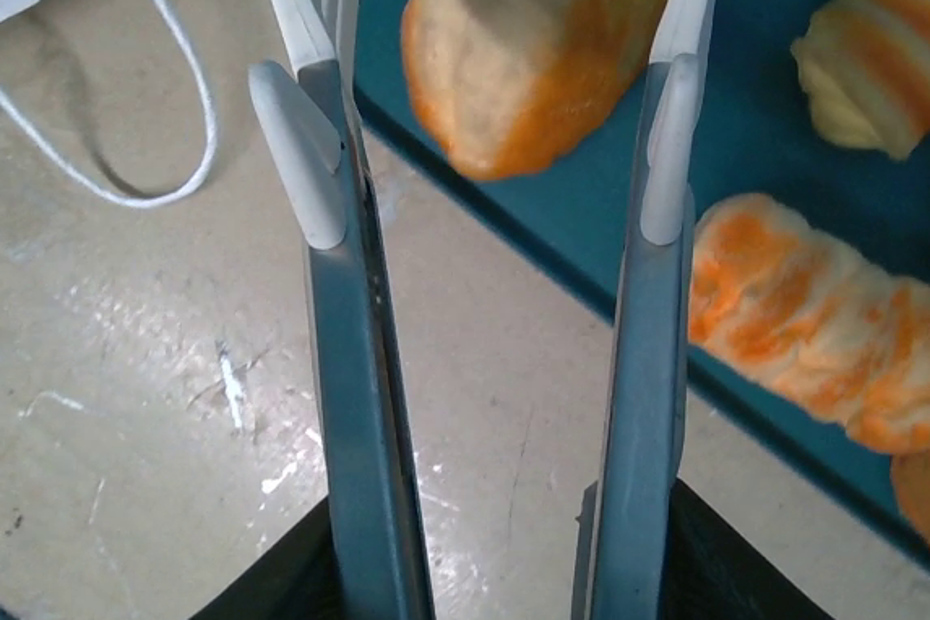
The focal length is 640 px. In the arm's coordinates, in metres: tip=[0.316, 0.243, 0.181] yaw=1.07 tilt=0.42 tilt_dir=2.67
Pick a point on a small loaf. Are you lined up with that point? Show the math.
Small loaf: pixel (531, 21)
Going straight down, the gripper lands at: (518, 344)
Error right in the image ≈ 0.007 m
Error up in the image ≈ 0.112 m
Image right, in the arm's axes = (cos(yaw), sin(yaw)) = (cos(1.07), sin(1.07)) = (0.480, 0.877)
Image up, in the arm's axes = (-sin(yaw), cos(yaw)) = (-0.877, 0.480)
Move = error right · image right + error up · image up = 0.007 · (0.480, 0.877) + 0.112 · (-0.877, 0.480) = (-0.095, 0.060) m
Goal = tip + move = (0.316, 0.243) + (-0.095, 0.060) = (0.221, 0.303) m
Length of the move = √((-0.095)² + 0.060²) = 0.112 m
Lined up (within 0.02 m)? 0.112 ≥ 0.02, so no
